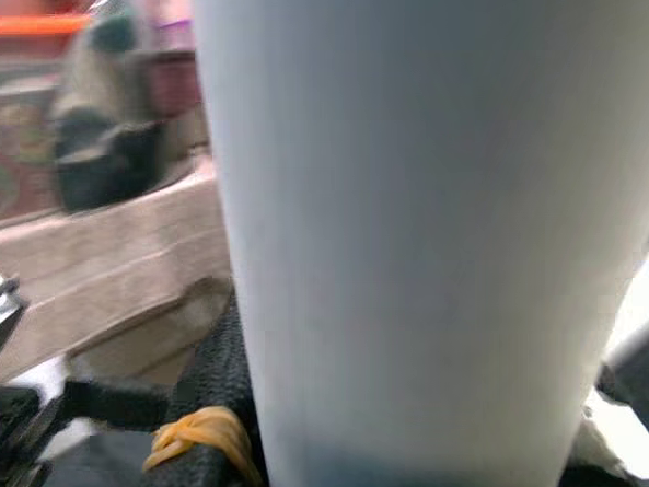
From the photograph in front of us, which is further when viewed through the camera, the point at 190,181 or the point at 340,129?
the point at 190,181

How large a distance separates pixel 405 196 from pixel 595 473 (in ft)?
0.19

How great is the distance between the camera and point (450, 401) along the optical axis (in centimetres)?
5.3

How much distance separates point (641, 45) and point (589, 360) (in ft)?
0.12

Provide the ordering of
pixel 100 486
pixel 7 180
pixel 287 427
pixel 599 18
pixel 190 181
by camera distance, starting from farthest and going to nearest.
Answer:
pixel 190 181 → pixel 7 180 → pixel 100 486 → pixel 287 427 → pixel 599 18

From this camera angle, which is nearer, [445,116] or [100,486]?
[445,116]

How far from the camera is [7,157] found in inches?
23.62

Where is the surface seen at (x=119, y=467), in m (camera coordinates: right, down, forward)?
(-0.116, 0.127, 0.252)

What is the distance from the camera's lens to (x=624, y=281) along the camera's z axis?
5.1cm

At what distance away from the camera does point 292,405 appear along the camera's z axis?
61mm

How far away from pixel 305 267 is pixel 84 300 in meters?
0.75

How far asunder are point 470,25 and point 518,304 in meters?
0.03

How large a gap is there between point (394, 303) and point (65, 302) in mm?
747

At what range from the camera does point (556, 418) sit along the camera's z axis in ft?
0.19

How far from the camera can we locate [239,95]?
4.6 cm

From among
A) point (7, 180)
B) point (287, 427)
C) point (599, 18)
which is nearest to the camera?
point (599, 18)

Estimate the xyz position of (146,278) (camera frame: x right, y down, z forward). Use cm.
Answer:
(-30.3, 5.9, 75.3)

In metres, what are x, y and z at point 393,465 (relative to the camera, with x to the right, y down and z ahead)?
(0.009, 0.030, 0.059)

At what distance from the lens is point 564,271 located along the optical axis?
0.05 m

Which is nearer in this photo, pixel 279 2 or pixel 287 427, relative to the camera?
pixel 279 2

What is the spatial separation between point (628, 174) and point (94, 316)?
31.03 inches

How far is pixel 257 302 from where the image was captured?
2.29 inches

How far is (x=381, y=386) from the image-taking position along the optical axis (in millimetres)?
54
